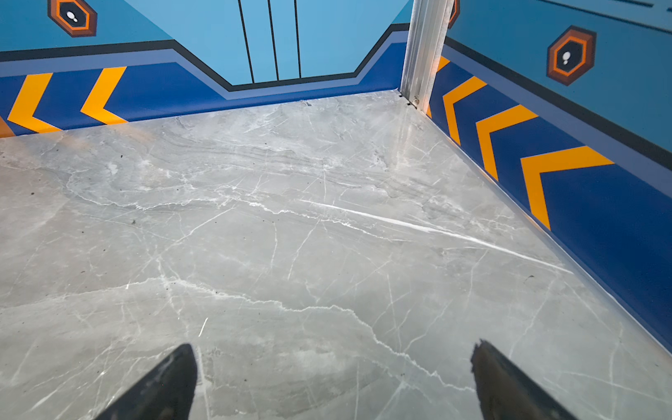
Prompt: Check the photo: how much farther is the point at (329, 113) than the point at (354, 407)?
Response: about 9.0 in

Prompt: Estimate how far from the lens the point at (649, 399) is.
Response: about 6.5 in

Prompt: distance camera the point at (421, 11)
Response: about 15.8 in

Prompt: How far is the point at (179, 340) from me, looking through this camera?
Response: about 7.2 in

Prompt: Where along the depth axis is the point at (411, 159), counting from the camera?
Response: about 12.4 in

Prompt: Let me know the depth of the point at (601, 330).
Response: about 7.5 in

